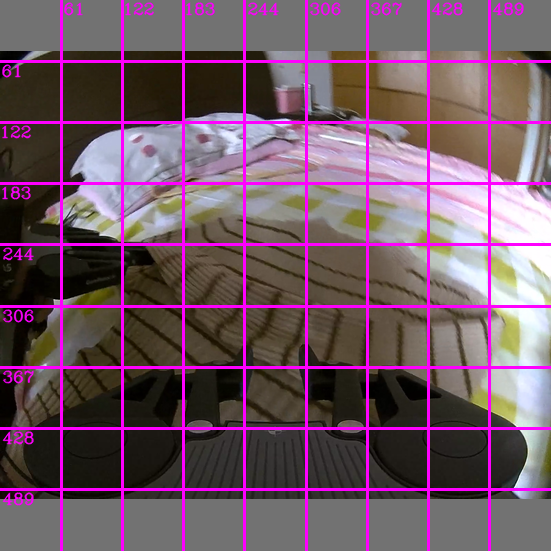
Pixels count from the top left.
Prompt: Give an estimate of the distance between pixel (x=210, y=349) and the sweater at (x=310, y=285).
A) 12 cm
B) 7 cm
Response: A

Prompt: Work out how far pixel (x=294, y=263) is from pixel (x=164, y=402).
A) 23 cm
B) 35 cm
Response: A

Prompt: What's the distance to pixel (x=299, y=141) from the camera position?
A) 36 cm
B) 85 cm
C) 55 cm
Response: B

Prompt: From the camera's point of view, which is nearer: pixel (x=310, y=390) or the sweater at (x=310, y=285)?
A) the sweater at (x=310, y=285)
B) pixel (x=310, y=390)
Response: B

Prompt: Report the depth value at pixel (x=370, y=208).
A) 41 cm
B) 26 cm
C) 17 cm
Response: A

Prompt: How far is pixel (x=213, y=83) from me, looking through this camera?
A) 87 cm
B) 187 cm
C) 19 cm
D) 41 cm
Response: A

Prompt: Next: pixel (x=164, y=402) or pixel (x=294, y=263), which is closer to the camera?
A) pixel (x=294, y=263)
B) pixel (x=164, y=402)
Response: B

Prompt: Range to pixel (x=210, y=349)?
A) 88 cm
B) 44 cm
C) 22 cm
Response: C

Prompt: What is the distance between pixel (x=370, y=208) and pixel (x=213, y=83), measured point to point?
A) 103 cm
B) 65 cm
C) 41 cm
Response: A

